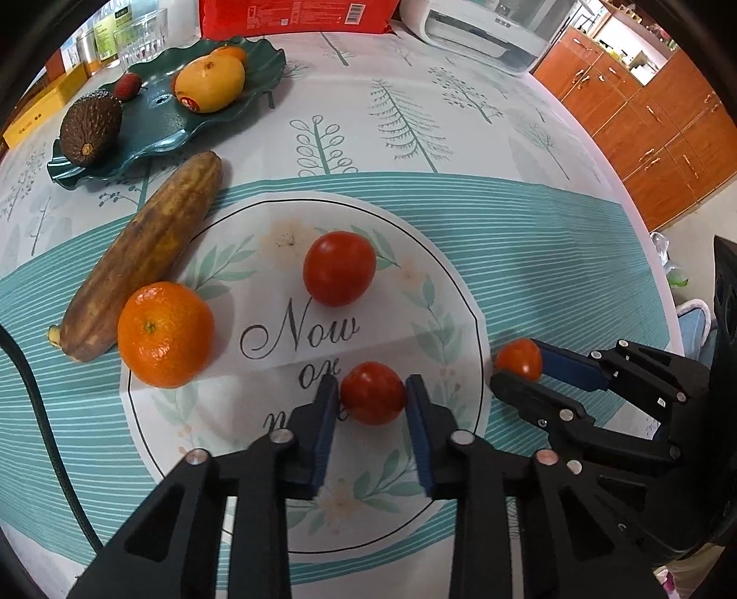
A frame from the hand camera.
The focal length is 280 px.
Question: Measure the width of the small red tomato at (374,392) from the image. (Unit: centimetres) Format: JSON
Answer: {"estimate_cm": 2.7}

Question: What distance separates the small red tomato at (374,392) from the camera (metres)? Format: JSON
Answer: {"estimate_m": 0.111}

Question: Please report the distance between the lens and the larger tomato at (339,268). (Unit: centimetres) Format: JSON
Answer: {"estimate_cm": 12.1}

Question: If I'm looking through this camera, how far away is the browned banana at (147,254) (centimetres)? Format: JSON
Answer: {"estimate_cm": 9.8}

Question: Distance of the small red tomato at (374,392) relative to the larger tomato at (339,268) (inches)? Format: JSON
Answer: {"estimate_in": 2.1}

